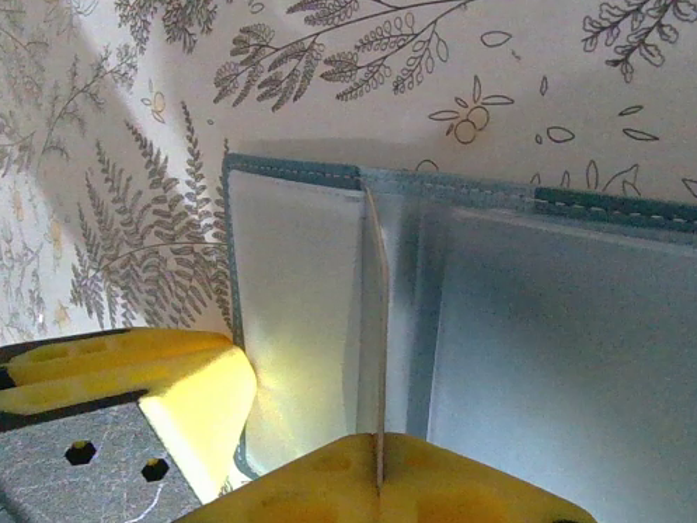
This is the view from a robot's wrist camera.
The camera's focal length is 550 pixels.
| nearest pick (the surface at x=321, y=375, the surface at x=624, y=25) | The surface at x=624, y=25 |
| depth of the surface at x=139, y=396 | 12.9 cm |
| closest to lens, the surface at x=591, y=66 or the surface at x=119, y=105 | The surface at x=591, y=66 |
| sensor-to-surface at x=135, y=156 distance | 21.5 cm |
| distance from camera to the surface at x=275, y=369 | 16.6 cm |
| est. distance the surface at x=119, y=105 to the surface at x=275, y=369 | 12.8 cm |
